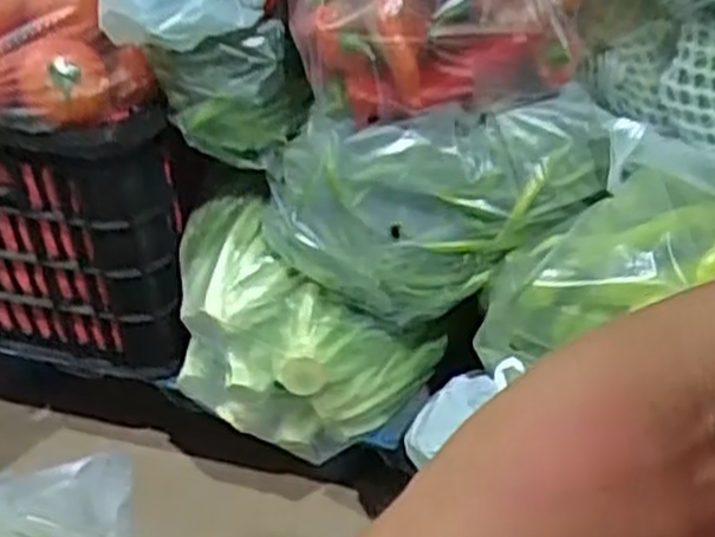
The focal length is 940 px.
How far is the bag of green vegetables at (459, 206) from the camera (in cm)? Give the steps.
Opposite edges: (266, 213), (605, 191)
Actual size ~ 28.4 cm
Apparent size = sqrt((605 - 266)**2 + (213 - 191)**2) = 340 px
Distance = focal length * actual size / apparent size = 940 * 28.4 / 340 = 78.5 cm
